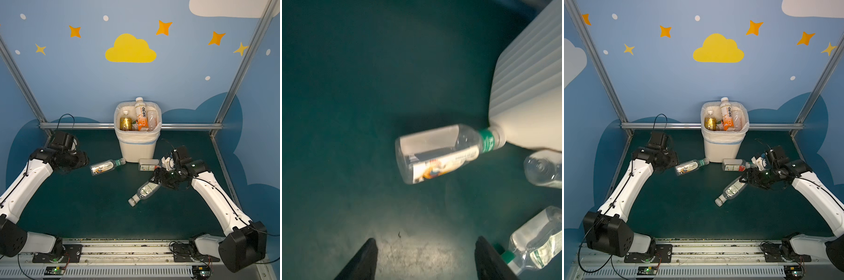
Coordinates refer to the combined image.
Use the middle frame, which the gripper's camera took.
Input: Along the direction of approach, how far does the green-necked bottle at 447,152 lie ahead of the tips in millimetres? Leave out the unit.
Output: 153
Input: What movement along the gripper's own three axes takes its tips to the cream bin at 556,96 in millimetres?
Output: right 167, up 57, forward 142
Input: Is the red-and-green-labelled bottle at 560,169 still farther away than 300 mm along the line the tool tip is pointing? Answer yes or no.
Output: No
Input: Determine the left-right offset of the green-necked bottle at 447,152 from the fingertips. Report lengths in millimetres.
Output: right 36
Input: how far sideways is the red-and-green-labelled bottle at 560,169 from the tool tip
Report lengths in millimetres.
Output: right 264
